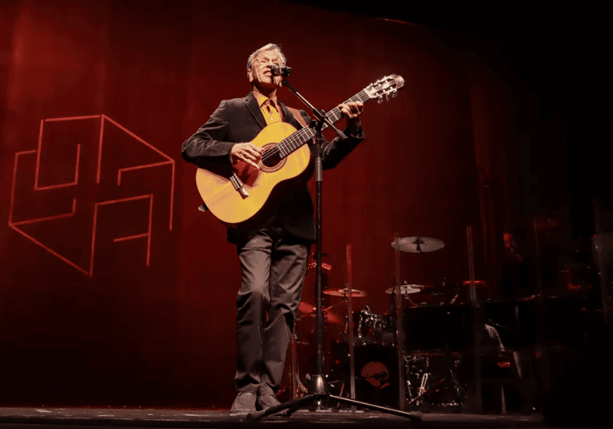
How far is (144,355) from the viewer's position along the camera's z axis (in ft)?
14.1

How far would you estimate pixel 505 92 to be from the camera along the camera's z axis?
17.7 feet

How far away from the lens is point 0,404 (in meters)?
3.92

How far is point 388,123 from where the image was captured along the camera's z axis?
17.8 ft

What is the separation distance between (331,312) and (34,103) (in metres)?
3.00

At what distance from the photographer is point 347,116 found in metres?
2.38

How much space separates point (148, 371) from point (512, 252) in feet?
9.82

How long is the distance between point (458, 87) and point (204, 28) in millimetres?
2611

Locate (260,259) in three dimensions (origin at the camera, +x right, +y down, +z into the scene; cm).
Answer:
(-20, 20, 239)

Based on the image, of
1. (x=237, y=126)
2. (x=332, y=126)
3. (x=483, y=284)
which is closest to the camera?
(x=332, y=126)

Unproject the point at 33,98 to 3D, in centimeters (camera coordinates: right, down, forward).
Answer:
(-225, -96, 449)

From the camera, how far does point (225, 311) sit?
15.1 feet

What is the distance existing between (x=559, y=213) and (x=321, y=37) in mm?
2706

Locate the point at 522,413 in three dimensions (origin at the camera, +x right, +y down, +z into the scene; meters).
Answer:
(1.41, 1.30, 3.55)

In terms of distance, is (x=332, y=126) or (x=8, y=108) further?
(x=8, y=108)

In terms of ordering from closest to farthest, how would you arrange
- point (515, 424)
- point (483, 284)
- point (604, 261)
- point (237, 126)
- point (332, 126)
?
point (515, 424)
point (332, 126)
point (237, 126)
point (604, 261)
point (483, 284)

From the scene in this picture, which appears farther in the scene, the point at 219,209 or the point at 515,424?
the point at 219,209

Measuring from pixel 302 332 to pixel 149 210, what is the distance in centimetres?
164

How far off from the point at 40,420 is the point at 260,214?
46.3 inches

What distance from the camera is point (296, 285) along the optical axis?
2.46 meters

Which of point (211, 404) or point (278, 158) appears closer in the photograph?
point (278, 158)

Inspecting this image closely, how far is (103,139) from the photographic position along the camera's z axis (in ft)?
15.0

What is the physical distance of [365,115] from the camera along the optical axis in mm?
5383
